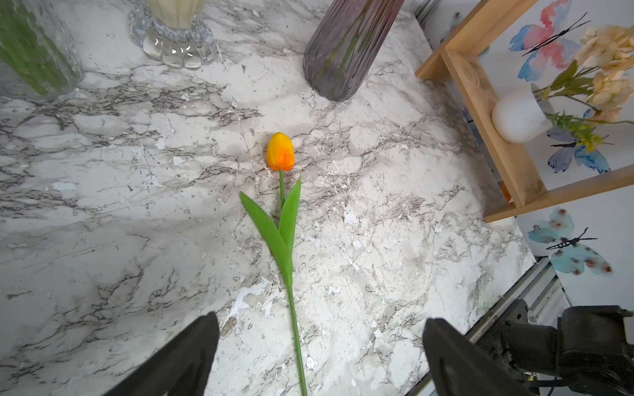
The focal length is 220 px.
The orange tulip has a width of 31 mm.
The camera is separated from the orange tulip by 261 mm.
